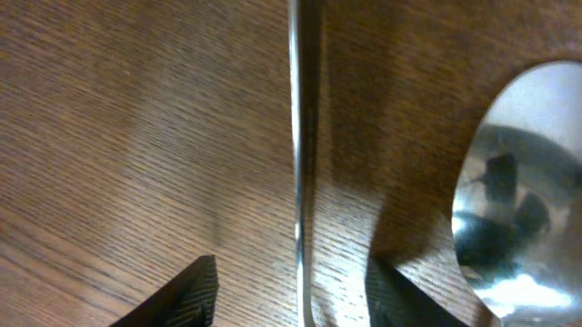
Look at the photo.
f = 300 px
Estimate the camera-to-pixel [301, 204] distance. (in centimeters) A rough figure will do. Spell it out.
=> ten centimetres
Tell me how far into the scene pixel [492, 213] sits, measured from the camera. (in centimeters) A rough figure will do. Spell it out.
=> eight centimetres
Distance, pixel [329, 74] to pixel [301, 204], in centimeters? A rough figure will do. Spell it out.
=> four centimetres
